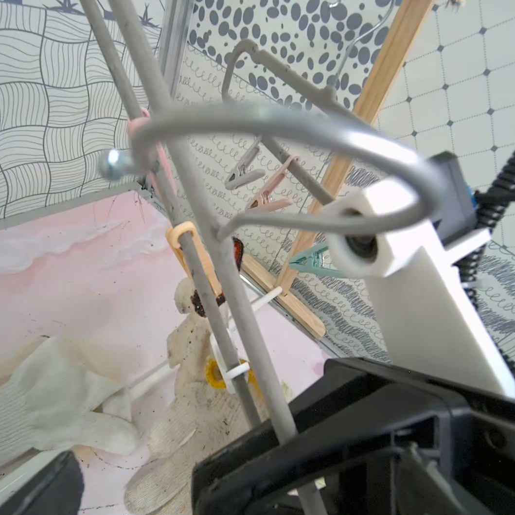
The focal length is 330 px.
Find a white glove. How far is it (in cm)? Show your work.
Position in the image: (39, 412)
Endpoints: (37, 348), (51, 449)
Span in pixels = √((51 − 37)² + (449 − 348)²) = 102 px
Real span ≈ 10.0 cm
Depth = focal length × real span / span in pixels = 330 × 10.0 / 102 = 32.4 cm
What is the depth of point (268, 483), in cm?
10.0
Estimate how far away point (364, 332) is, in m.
0.611
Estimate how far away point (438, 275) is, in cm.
11.4
